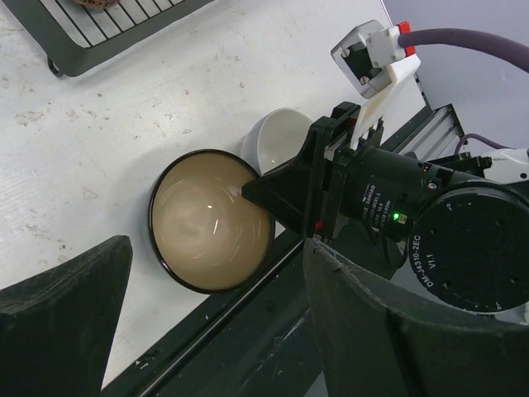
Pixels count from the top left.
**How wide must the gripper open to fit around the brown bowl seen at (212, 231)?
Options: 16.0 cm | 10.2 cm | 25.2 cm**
10.2 cm

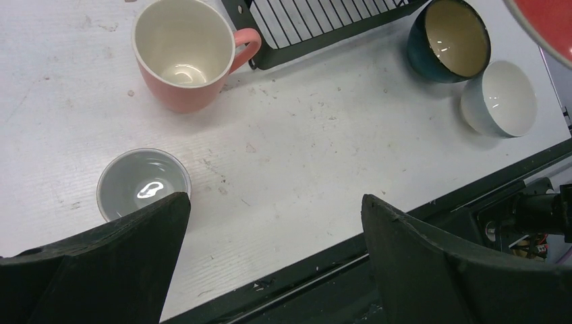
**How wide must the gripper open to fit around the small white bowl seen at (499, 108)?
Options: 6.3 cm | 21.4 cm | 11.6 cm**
11.6 cm

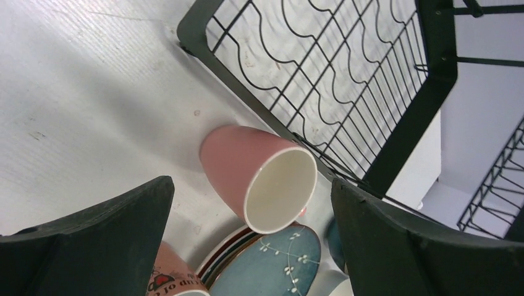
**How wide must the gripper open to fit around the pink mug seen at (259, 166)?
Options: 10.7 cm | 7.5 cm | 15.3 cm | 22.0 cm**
7.5 cm

